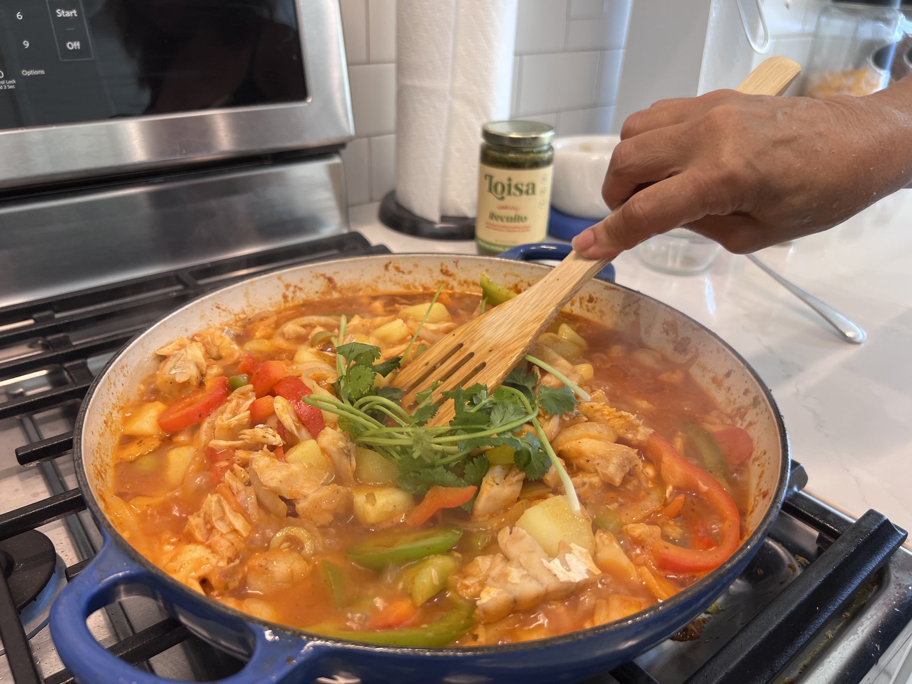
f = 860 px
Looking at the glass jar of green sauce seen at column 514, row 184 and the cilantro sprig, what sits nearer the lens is the cilantro sprig.
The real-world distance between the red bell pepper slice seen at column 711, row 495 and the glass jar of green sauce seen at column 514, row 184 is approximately 28.2 cm.
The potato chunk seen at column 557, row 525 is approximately 3.2 cm in width.
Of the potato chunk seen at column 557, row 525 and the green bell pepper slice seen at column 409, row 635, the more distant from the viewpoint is the potato chunk.
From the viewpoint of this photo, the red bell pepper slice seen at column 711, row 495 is 39.2 cm away.
